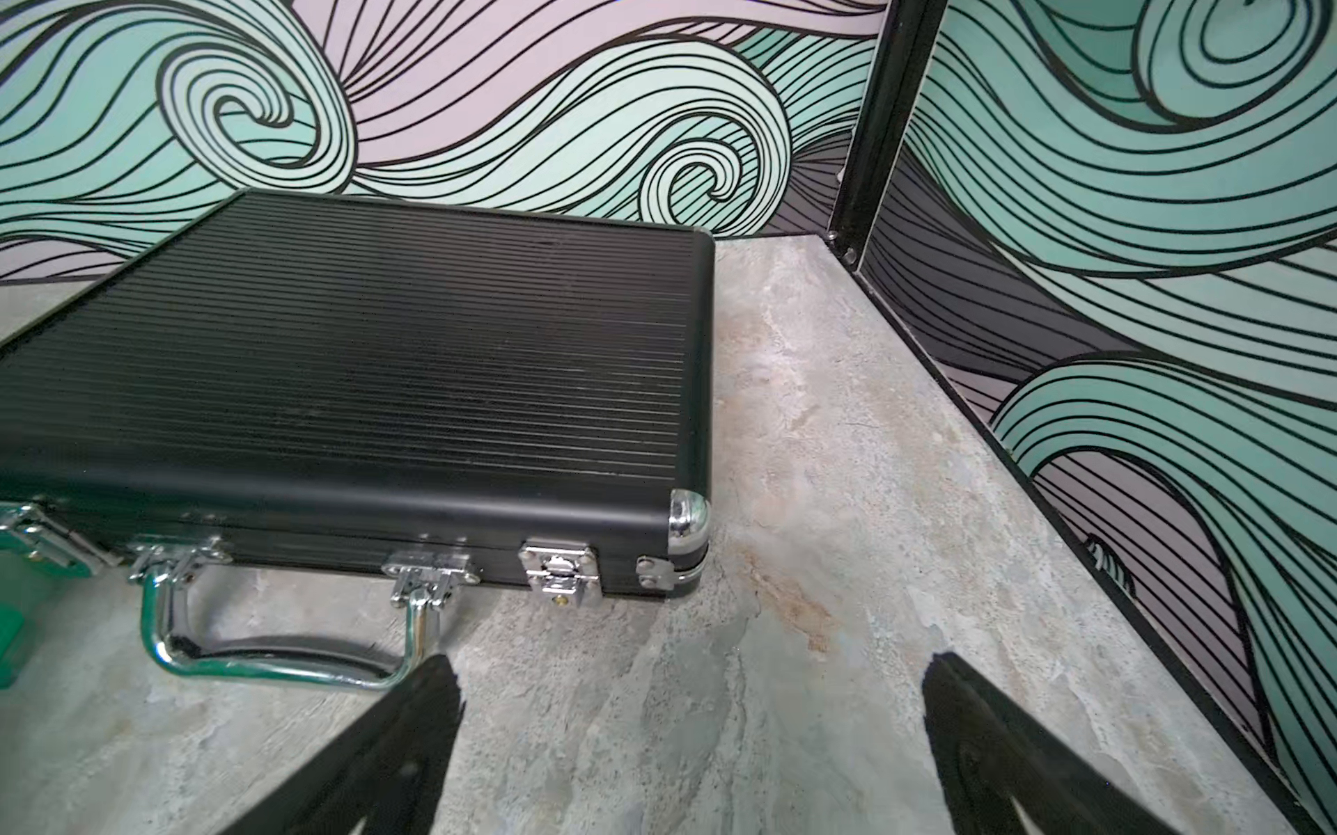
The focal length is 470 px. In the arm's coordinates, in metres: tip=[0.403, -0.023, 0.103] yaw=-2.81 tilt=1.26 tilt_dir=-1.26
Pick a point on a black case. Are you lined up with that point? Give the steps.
Black case: at (377, 376)
Spot straight below the gripper: (661, 780)
Gap right in the image ≈ -0.123 m
Gap up in the image ≈ 0.116 m
Image right, in the arm's axes = (cos(yaw), sin(yaw)) = (cos(-2.81), sin(-2.81)) = (-0.946, -0.326)
Image up, in the arm's axes = (-sin(yaw), cos(yaw)) = (0.326, -0.946)
Move = gap right * image right + gap up * image up = -0.123 * (-0.946, -0.326) + 0.116 * (0.326, -0.946) = (0.154, -0.070) m
New position = tip + move = (0.403, -0.023) + (0.154, -0.070) = (0.557, -0.093) m
Length of the move = sqrt(0.154^2 + (-0.070)^2) = 0.169 m
Lined up (within 0.02 m)? 0.169 >= 0.02, so no
